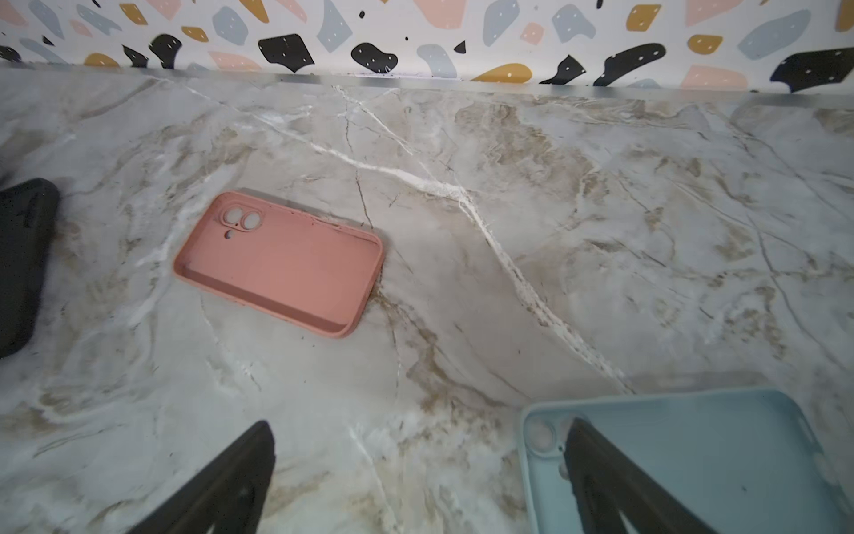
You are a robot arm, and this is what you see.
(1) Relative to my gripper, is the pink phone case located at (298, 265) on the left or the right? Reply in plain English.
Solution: Left, that's it.
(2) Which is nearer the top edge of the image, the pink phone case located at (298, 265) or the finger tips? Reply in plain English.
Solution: The pink phone case located at (298, 265) is closer to the top edge than the finger tips.
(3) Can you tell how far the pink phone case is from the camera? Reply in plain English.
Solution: Close to 221 mm.
